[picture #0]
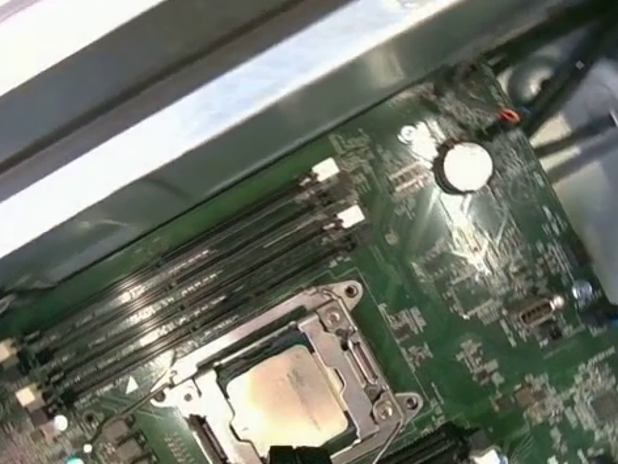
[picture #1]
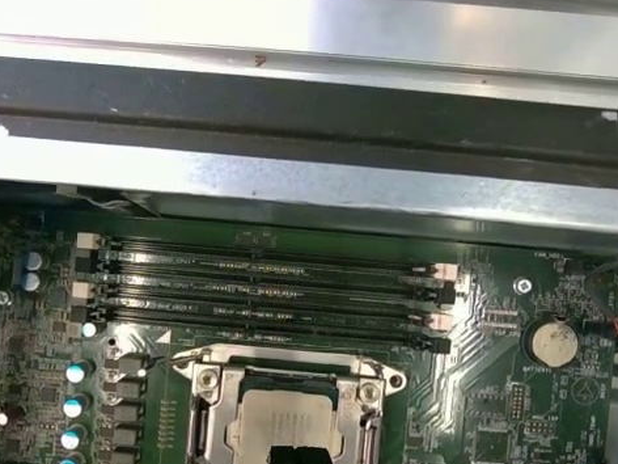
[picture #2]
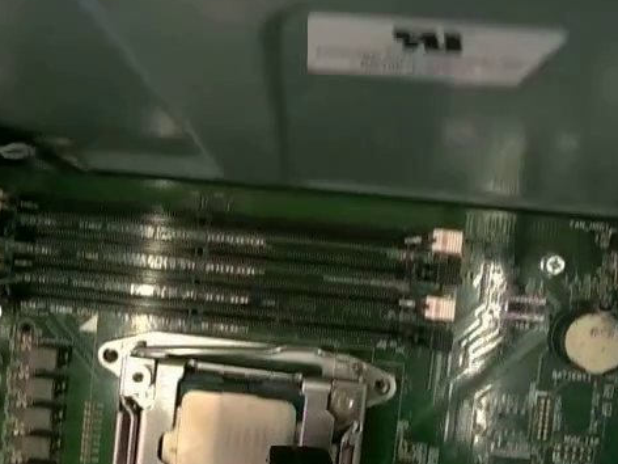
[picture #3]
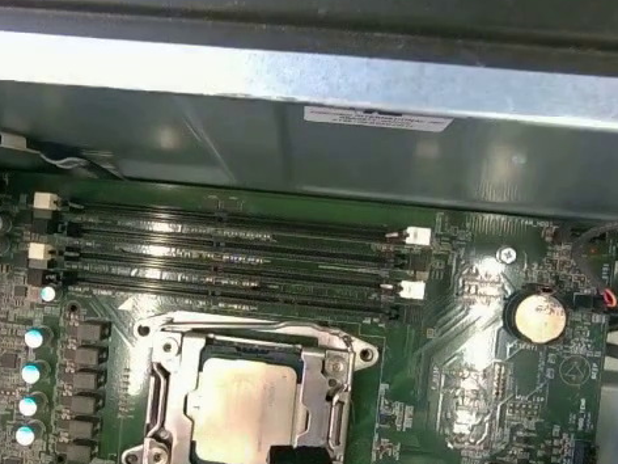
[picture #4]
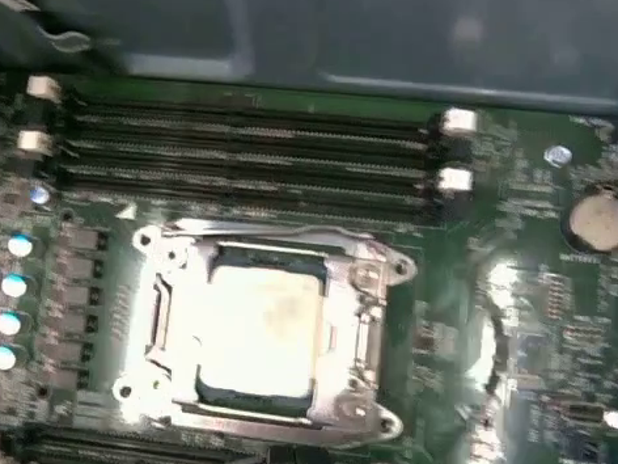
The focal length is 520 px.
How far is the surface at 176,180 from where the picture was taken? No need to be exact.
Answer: 20 cm
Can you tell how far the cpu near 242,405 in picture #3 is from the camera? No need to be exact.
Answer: 21 cm
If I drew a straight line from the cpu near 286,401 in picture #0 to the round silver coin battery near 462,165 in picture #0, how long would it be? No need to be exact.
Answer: 12 cm
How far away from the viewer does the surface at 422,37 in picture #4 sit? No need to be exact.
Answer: 17 cm
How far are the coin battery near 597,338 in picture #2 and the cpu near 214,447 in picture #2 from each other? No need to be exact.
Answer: 13 cm
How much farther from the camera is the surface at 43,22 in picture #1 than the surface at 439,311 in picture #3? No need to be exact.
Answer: 4 cm
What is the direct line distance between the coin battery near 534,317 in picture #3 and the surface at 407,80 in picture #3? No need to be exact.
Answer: 17 cm
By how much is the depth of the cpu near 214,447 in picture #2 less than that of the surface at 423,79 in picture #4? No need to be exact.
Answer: 3 cm
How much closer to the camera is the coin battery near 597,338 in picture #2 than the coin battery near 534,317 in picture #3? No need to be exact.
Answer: 4 cm
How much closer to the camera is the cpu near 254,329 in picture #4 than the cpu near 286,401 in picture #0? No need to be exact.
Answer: 3 cm
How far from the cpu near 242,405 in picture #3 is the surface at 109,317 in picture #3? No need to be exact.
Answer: 7 cm
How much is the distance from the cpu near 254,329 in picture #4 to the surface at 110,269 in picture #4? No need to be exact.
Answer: 6 cm
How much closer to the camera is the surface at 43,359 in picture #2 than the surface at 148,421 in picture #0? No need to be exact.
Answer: 5 cm
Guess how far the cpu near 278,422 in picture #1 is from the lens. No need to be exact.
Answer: 22 cm
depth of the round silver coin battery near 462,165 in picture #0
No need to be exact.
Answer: 22 cm
